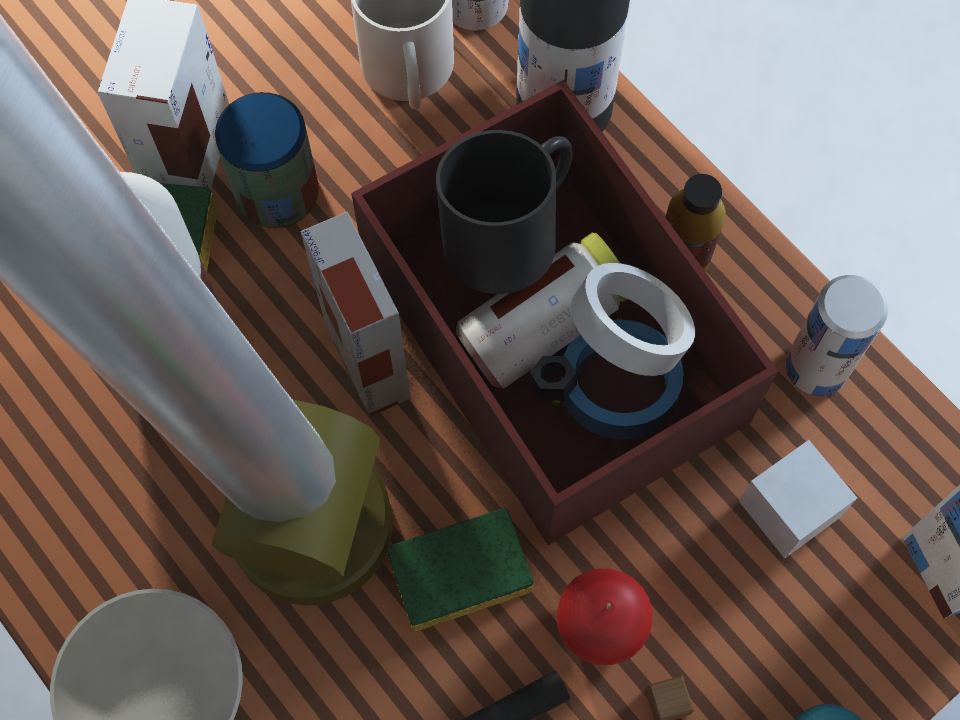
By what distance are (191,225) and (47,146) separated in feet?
2.018

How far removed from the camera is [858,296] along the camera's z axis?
1.084m

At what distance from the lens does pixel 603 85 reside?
1207 millimetres

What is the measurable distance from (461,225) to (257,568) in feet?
1.015

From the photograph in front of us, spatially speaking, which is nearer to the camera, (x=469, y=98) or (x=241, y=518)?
(x=241, y=518)

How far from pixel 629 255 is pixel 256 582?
417mm

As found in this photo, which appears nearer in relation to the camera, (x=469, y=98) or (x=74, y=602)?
(x=74, y=602)

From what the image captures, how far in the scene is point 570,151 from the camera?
1.133m

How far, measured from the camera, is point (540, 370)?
114.2 cm

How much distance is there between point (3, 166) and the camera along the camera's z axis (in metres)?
0.585

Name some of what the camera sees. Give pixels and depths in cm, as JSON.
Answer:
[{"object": "can", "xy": [267, 159], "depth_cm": 115.6}, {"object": "jar", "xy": [534, 315], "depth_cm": 113.5}]

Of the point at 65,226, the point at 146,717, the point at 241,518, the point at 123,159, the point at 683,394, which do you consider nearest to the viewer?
the point at 65,226

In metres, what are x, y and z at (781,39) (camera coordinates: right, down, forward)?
(0.461, -0.490, 2.185)

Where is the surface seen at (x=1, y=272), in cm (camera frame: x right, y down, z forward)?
(-22.1, -4.0, 65.9)

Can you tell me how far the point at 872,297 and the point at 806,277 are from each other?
0.512ft

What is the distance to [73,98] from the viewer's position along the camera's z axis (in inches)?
51.36

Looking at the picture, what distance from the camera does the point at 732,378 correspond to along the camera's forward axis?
3.790 feet

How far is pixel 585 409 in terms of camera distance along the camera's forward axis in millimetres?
1142
